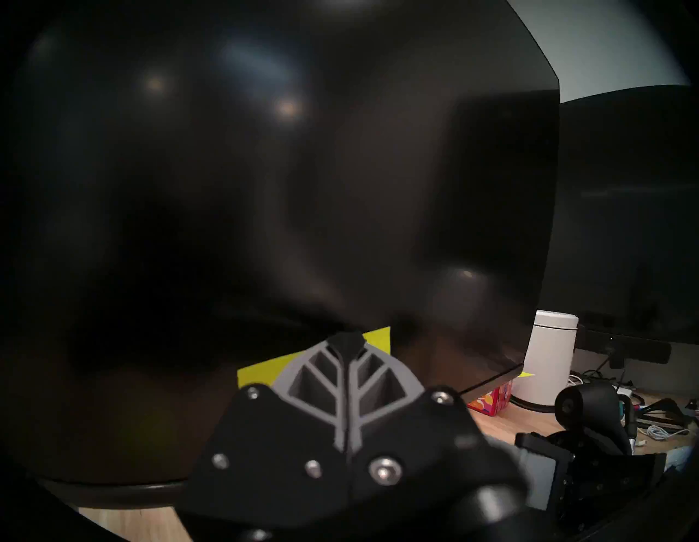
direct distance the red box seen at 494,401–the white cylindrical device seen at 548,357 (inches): 7.8
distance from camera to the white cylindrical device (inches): 25.1
